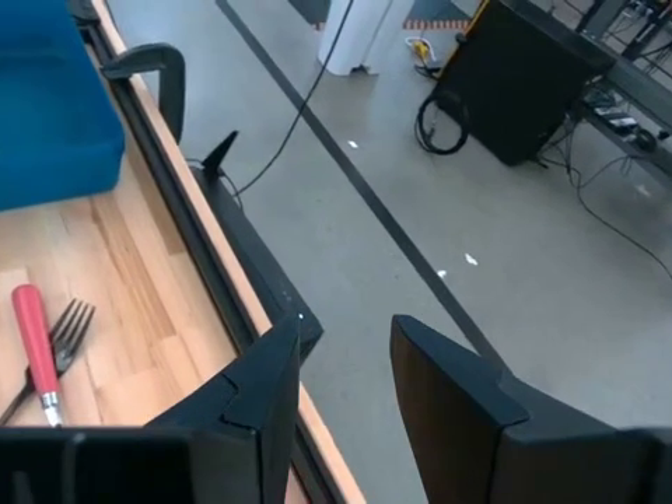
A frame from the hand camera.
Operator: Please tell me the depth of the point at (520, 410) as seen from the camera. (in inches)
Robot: I'd say 2.5 inches.
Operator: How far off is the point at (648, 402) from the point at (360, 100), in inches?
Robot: Somewhere around 67.7 inches.
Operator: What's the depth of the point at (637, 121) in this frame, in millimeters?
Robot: Maybe 2419 millimeters.
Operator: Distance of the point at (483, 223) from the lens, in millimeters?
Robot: 1960 millimeters.
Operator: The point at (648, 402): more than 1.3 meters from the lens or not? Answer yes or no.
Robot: Yes.
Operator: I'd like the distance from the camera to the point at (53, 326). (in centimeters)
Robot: Depth: 34.0 centimeters.
